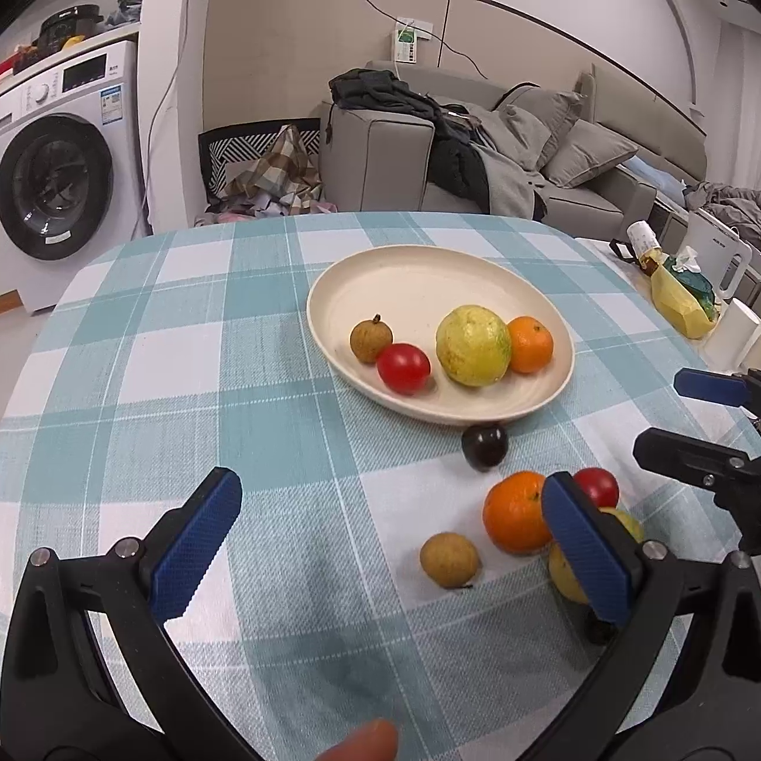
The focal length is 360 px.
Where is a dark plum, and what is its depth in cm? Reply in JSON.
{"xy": [484, 446], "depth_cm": 21.7}
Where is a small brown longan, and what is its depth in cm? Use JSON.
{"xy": [449, 559], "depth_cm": 16.0}
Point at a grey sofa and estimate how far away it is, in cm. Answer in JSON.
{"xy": [578, 207], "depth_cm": 128.3}
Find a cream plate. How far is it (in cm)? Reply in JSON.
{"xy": [401, 276], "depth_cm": 36.9}
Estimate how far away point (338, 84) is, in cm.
100.0
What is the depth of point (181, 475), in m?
0.196
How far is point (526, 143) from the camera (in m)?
1.233
